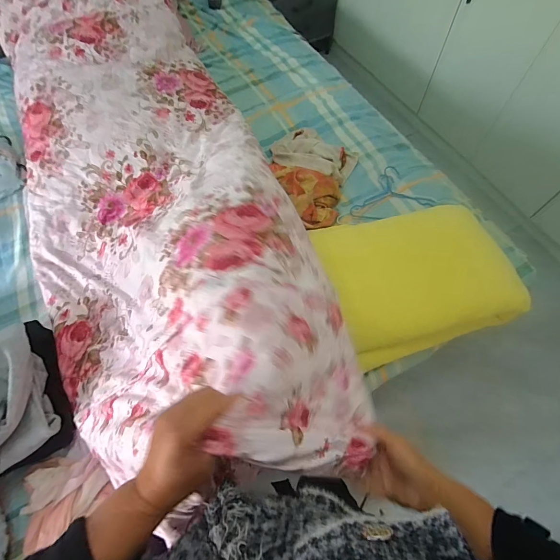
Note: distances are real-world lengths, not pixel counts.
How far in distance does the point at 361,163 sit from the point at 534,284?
1.049m

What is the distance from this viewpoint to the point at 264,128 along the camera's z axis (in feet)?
3.933

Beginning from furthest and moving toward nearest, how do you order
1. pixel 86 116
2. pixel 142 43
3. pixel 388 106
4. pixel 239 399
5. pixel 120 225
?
pixel 388 106 > pixel 142 43 > pixel 86 116 > pixel 120 225 > pixel 239 399

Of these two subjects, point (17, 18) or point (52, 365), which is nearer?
point (52, 365)

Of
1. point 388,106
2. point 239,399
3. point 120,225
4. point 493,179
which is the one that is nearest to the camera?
point 239,399

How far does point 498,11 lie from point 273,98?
87.2cm

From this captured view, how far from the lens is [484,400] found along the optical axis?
3.971 ft

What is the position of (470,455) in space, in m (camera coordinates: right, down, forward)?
(0.701, 0.645, 1.181)

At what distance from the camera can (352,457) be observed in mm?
388

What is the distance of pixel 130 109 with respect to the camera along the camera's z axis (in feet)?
3.524

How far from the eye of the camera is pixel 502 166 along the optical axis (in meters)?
1.451

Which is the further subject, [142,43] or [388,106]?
[388,106]

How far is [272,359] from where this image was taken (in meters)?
0.387

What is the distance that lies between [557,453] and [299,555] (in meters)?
1.347

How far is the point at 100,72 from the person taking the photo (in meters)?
1.141

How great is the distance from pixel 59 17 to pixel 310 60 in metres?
0.978

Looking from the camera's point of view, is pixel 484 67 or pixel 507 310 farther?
pixel 484 67

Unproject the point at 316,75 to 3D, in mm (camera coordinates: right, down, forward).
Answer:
(152, -852, 1335)

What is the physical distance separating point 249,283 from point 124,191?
72.4 centimetres

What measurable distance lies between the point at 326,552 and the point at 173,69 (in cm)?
143.0

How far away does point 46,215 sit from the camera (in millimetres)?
1017

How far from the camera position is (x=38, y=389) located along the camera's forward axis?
2.406 feet

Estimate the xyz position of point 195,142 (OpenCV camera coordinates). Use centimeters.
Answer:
(-28.3, -45.9, 107.2)
